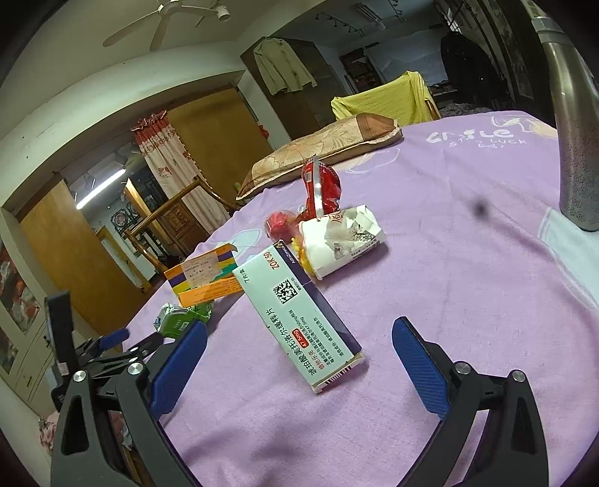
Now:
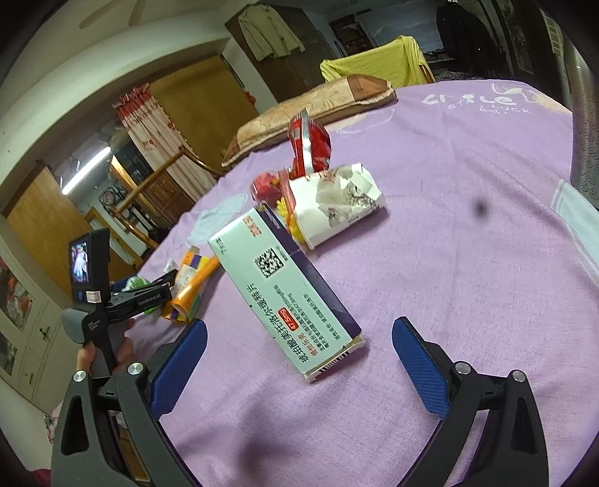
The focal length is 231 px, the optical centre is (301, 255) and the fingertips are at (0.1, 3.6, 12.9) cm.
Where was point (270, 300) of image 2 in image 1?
[285, 322]
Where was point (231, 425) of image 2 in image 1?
[244, 429]
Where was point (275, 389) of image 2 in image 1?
[286, 399]
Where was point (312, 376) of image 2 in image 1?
[318, 388]
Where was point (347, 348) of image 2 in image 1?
[349, 363]
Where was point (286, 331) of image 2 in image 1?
[298, 348]
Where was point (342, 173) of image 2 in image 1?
[348, 214]
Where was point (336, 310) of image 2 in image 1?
[340, 331]
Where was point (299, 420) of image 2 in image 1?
[307, 425]
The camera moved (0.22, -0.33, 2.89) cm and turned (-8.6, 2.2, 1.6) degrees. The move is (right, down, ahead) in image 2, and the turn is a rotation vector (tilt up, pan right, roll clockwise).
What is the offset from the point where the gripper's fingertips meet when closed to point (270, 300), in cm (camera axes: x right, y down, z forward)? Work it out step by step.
In image 1: (285, 322)
Lens distortion: too large to triangulate
Depth by eye ≈ 13.0 cm
Right of the camera = (x − centre x) × depth ÷ focal length = (270 − 301) × 13.0 ÷ 231 = -1.7 cm
Down from the camera = (y − centre y) × depth ÷ focal length = (300 − 255) × 13.0 ÷ 231 = 2.5 cm
Offset = (right, down, depth) − fingertips = (-1.7, 2.5, 13.0) − (0.1, 3.6, 12.9) = (-1.8, -1.1, 0.1) cm
Between the fingers? maybe
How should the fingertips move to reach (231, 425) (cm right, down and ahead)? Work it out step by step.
In image 1: (244, 429)
Lens distortion: too large to triangulate
Depth by eye ≈ 12.9 cm
Right of the camera ≈ -5.1 cm
Down from the camera ≈ 12.4 cm
Offset = (right, down, depth) − fingertips = (-5.1, 12.4, 12.9) − (0.1, 3.6, 12.9) = (-5.2, 8.8, 0.0) cm
Between the fingers? no
